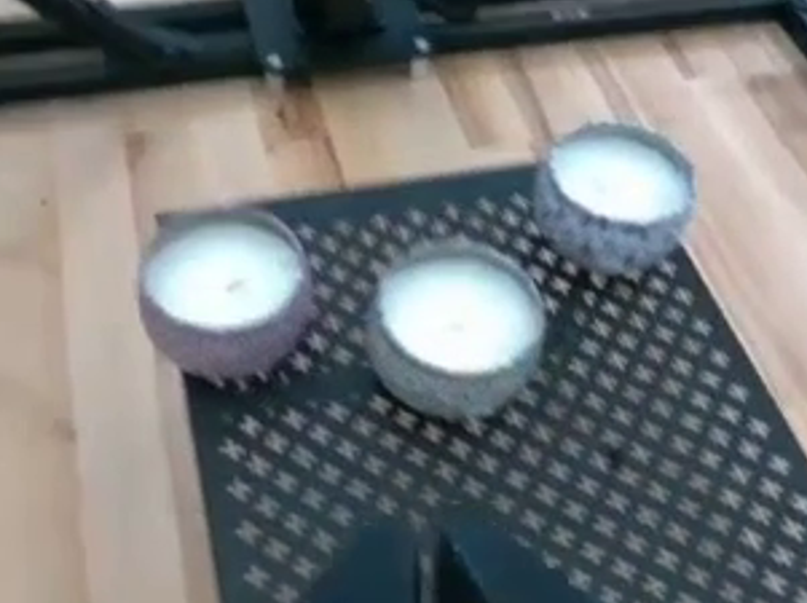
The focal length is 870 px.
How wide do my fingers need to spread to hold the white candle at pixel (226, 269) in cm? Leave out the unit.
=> 5.7
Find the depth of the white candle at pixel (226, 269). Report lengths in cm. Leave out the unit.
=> 31.2
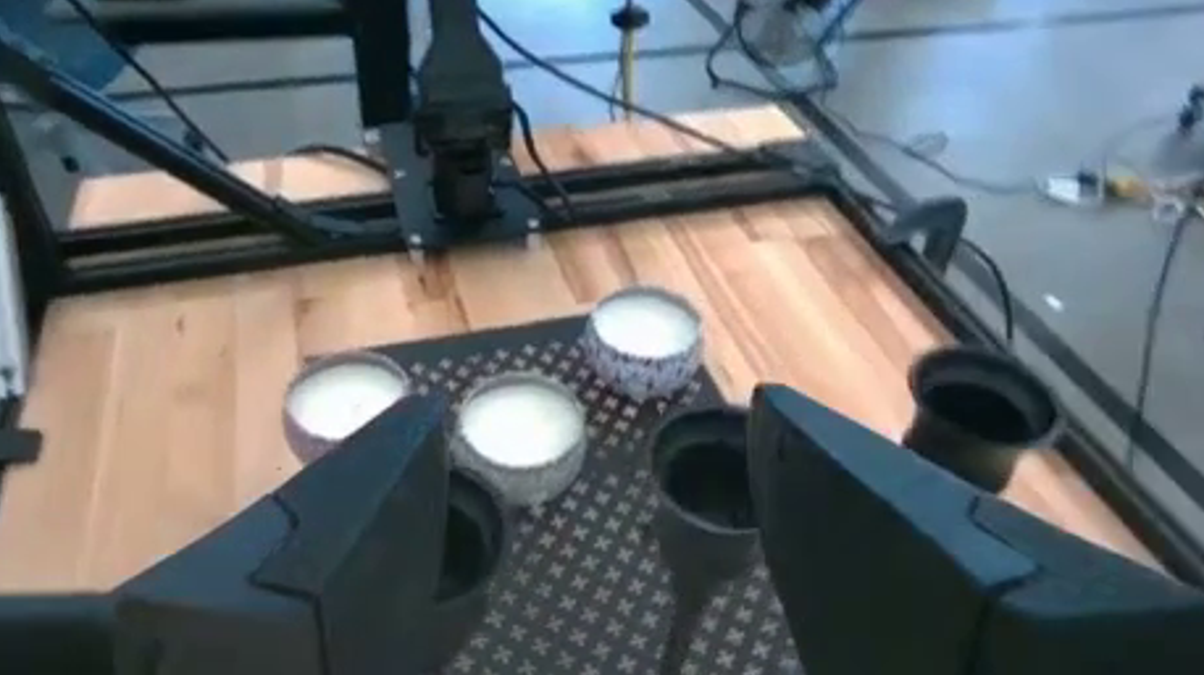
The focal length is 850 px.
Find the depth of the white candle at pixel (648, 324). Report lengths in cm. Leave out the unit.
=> 45.9
